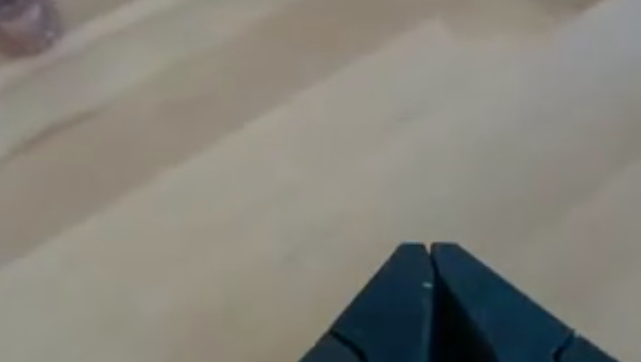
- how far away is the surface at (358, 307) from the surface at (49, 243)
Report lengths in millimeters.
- 323 mm
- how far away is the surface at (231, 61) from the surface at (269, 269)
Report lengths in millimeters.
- 118 mm
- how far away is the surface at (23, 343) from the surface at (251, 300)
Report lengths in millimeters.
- 112 mm
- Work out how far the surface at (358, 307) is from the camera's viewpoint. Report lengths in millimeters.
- 82 mm
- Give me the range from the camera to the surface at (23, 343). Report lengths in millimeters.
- 360 mm
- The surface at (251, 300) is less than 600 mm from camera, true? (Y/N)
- Y
